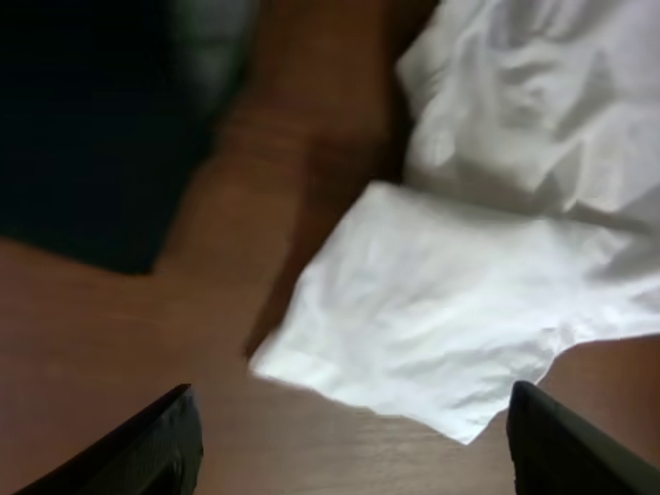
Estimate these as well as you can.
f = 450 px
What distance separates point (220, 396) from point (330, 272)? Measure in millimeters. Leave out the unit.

79

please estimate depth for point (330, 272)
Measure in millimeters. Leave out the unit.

214

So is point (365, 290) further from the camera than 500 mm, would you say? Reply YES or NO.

NO

